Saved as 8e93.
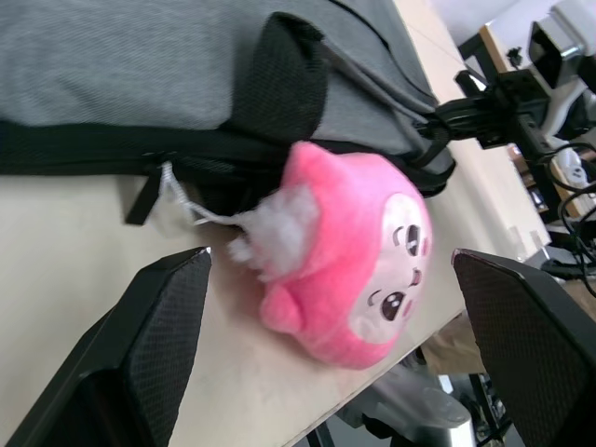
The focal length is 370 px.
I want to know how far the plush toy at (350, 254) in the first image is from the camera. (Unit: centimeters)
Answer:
Roughly 13.9 cm
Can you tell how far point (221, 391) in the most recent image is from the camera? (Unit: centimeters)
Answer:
Roughly 13.3 cm
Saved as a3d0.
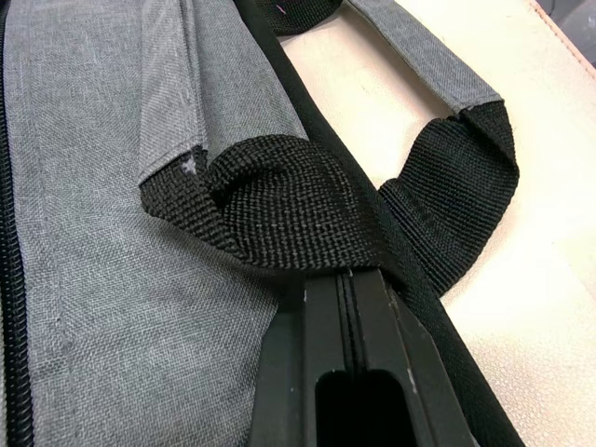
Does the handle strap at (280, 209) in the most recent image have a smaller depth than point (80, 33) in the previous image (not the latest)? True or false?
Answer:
True
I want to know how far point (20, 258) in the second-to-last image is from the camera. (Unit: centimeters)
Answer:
Roughly 10.8 cm
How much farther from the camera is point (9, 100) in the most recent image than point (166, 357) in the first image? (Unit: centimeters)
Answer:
4.0 cm
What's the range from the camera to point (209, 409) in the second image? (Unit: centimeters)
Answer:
Roughly 7.4 cm
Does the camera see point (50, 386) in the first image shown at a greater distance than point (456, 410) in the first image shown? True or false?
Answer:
False
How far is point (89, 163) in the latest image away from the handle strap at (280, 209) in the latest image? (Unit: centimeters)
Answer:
Roughly 6.2 cm
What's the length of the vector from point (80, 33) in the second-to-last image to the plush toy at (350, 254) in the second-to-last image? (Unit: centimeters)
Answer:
Roughly 11.4 cm
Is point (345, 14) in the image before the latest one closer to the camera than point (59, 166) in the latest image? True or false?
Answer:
False
